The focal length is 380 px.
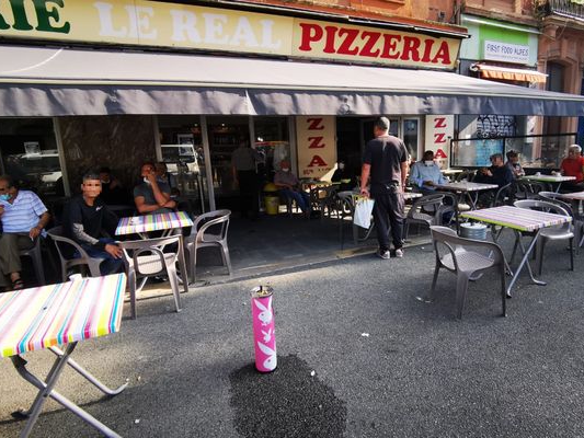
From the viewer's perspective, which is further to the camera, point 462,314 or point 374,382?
point 462,314

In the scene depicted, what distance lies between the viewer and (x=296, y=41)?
23.4ft

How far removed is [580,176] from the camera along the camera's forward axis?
20.7ft

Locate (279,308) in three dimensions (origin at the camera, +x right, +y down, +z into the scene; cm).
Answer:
(-11, 84, 355)

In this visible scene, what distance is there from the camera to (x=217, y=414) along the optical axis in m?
2.22

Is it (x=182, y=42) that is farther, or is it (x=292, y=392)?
(x=182, y=42)

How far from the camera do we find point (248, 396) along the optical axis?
2.35m

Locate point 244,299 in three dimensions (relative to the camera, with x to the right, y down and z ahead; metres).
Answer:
(-0.47, 0.81, 3.79)

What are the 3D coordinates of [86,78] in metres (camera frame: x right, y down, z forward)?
(-1.83, -1.25, 3.41)

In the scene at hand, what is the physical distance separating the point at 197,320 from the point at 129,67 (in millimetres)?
3137

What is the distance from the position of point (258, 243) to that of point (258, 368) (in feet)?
11.0

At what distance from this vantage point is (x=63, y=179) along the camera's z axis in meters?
6.68

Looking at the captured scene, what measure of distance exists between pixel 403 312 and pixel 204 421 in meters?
1.93

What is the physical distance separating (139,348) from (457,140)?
31.5 ft

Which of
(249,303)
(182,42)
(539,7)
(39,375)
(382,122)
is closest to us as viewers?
(39,375)

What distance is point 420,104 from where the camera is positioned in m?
4.62

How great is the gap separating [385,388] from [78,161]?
655 cm

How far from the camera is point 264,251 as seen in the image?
5.44 metres

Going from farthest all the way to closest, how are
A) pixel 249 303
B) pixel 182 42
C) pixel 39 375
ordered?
1. pixel 182 42
2. pixel 249 303
3. pixel 39 375

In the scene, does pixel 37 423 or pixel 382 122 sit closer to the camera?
pixel 37 423

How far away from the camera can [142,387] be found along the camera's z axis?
2.52 metres

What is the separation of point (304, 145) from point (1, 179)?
5.90 m

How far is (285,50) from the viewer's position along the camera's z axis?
280 inches
